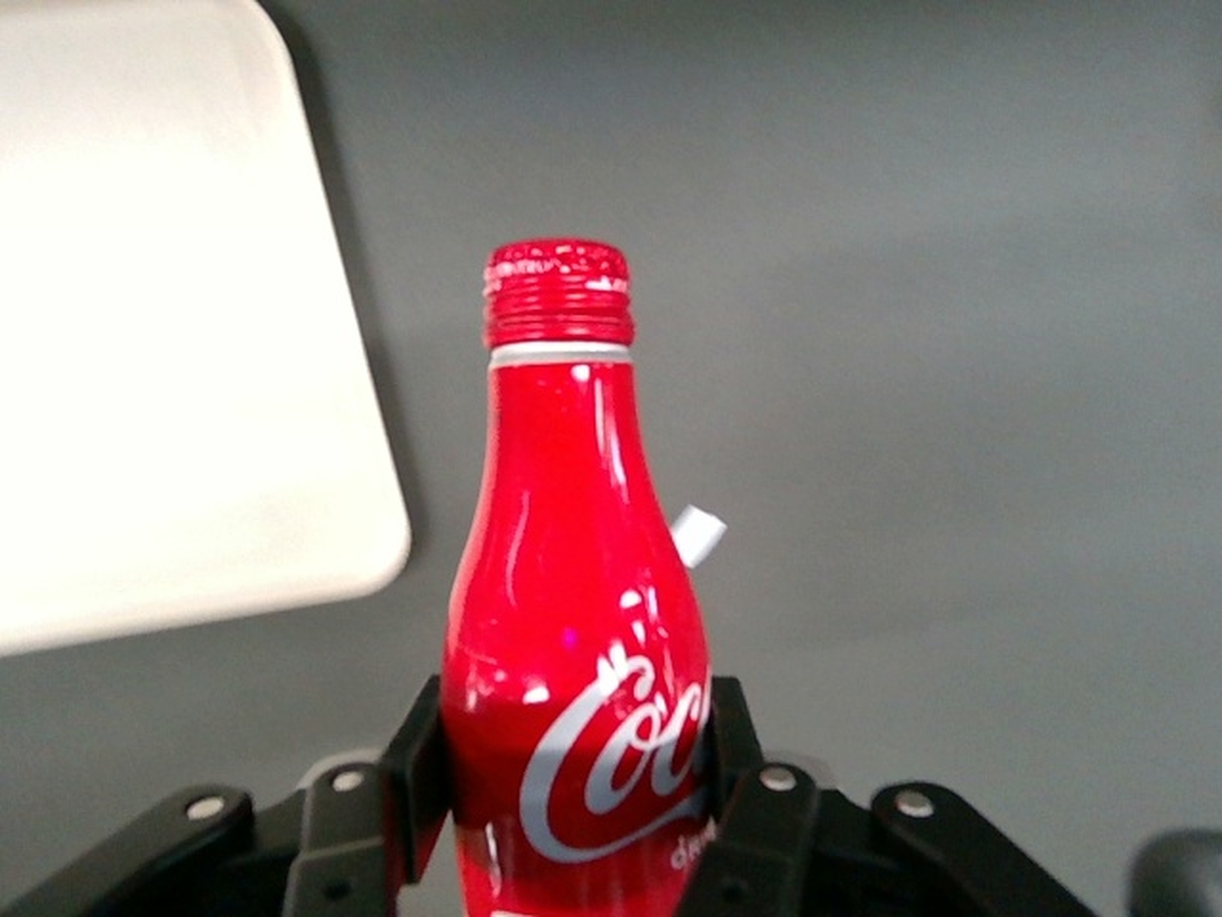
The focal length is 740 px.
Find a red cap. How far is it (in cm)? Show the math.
Position in the image: (554, 291)
Endpoints: (485, 296), (628, 290)
Size in pixels = sqrt((628 - 485)**2 + (296 - 290)**2) = 143 px
Real size ~ 2.6 cm
Depth = focal length * real size / size in pixels = 740 * 2.6 / 143 = 13.5 cm
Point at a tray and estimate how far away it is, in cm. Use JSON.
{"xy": [172, 346], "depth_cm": 32.2}
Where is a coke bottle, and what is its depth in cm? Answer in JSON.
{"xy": [573, 614], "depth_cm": 12.2}
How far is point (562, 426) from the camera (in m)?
0.128
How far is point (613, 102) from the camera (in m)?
0.311
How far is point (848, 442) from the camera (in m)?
0.372
